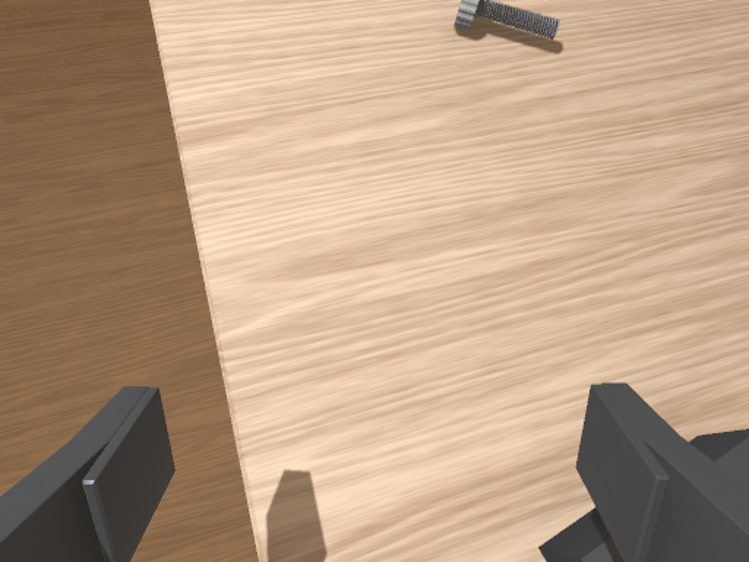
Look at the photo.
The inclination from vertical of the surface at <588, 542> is 0 deg.
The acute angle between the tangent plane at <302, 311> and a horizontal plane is 0 deg.
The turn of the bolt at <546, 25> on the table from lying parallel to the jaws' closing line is 16 deg.
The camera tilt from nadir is 23 deg.
